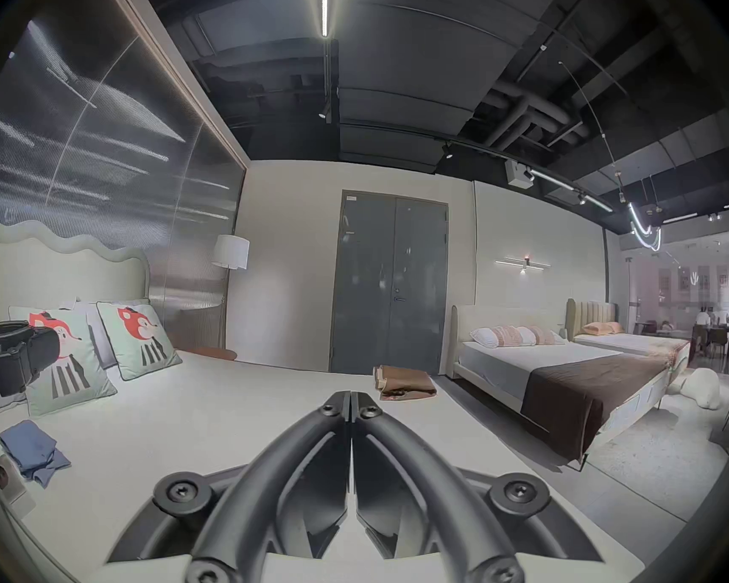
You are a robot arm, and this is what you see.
The spot at pixel (429, 313) sits 10.0 feet from the camera.
Comparing the spot at pixel (459, 443) and the spot at pixel (282, 154), the more distant object is the spot at pixel (282, 154).
From the viewpoint of this photo, the spot at pixel (438, 233) is 10.1 feet away.
The estimated depth of the spot at pixel (331, 309) from the camera is 9.6 feet.
As for the spot at pixel (430, 173) and the spot at pixel (174, 225), the farther away is the spot at pixel (430, 173).
The distance separating the spot at pixel (429, 313) and the spot at pixel (438, 233) is roughly 3.5 feet.
The distance from the spot at pixel (331, 309) to the spot at pixel (430, 173) is 7.6 feet.
